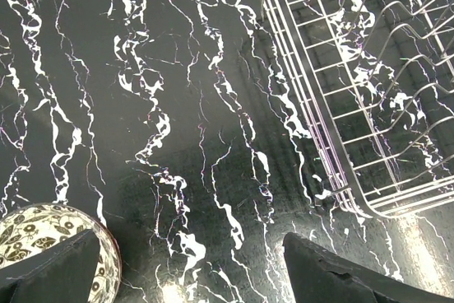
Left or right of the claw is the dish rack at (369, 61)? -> Right
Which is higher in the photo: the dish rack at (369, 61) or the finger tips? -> The dish rack at (369, 61)
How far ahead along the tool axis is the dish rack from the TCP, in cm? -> 29.7 centimeters
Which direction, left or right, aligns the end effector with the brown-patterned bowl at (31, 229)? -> Left
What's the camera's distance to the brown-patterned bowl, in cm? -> 29.4 centimeters
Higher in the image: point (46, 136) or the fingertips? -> Point (46, 136)
